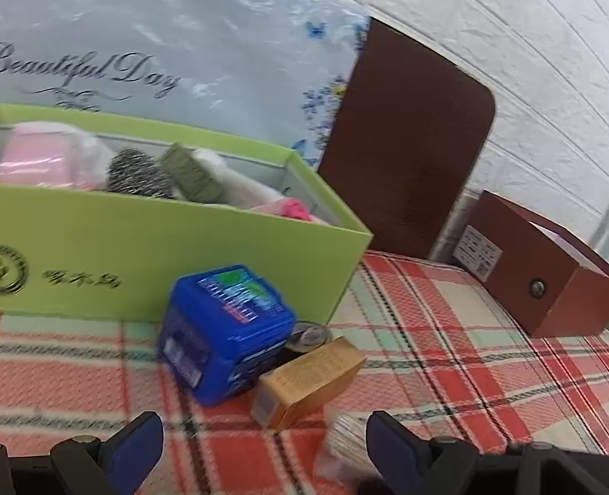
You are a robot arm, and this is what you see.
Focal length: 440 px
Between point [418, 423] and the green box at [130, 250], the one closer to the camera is the green box at [130, 250].
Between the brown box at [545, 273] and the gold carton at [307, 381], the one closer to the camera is the gold carton.
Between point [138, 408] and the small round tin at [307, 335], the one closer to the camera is point [138, 408].
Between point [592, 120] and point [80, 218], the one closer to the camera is point [80, 218].
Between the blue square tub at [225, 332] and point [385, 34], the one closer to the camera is the blue square tub at [225, 332].
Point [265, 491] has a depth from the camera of 19.3 centimeters.
